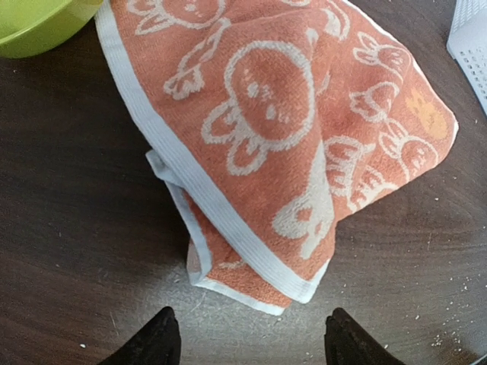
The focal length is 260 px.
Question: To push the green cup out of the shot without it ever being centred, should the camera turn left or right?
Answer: right

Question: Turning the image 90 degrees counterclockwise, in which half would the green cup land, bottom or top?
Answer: bottom

